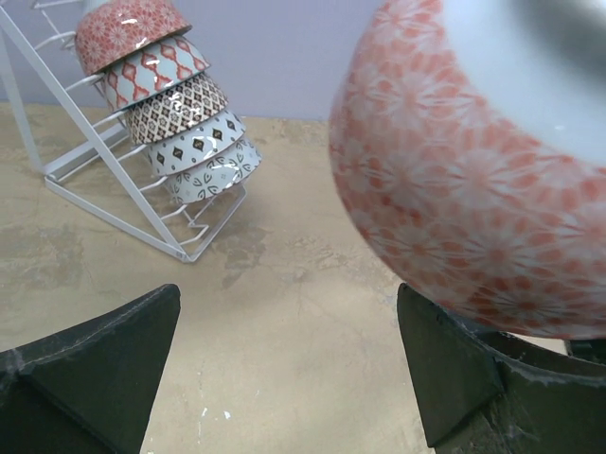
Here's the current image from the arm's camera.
Query: If you measured from the camera, would the point at (x=118, y=48) or the pink bowl at (x=473, y=180) be closer?
Result: The pink bowl at (x=473, y=180), by the look of it.
Query: quick q: the point at (x=242, y=360) under 20 inches from the cam? Yes or no?
Result: yes
Query: camera-to-point at (x=191, y=215) minus camera-to-point at (x=49, y=382)?
Result: I'd say 16.1 inches.
Query: In this picture, how far from the camera is the point at (x=462, y=49)?
Result: The depth is 2.6 inches.
Query: Is distance camera to the point at (x=284, y=235) smaller than 10 inches? Yes or no?
Result: no
Query: What's the camera's distance to the point at (x=304, y=274)?
Result: 19.7 inches or so.
Query: Between the pink bowl at (x=473, y=180) and the point at (x=49, y=382), what's the distance?
Result: I'd say 3.6 inches.
